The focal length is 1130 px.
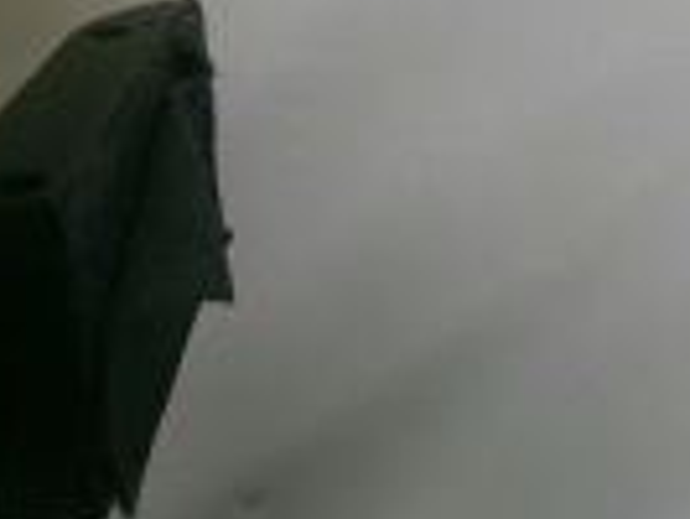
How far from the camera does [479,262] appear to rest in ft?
0.525

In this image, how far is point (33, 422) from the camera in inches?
3.31

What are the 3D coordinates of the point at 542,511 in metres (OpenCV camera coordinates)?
(0.026, 0.033, 0.151)

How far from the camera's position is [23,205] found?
0.077 metres

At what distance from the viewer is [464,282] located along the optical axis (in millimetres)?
159

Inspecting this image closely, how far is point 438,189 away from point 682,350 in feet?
0.136

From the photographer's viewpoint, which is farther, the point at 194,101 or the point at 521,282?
the point at 521,282

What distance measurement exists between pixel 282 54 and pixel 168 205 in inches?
2.94

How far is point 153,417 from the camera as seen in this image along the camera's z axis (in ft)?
0.315

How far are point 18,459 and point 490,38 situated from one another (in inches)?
4.21

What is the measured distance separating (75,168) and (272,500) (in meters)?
0.079

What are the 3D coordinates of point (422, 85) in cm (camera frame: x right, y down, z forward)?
(1.2, -2.6, 16.7)

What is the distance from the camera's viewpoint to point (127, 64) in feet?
0.316

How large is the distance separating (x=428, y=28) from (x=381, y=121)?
0.68 inches

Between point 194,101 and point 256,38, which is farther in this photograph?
point 256,38

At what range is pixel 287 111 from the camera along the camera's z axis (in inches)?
6.48

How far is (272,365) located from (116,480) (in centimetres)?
6.8

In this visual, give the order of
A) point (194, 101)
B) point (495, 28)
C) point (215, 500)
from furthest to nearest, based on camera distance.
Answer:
point (495, 28) > point (215, 500) > point (194, 101)

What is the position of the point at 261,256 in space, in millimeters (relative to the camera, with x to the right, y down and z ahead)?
(-11, -1, 159)

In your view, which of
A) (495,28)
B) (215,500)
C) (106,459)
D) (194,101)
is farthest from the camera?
(495,28)

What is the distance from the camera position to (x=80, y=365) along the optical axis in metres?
0.082

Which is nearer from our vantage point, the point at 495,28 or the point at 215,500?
the point at 215,500

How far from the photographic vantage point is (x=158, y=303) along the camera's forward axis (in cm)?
9.4
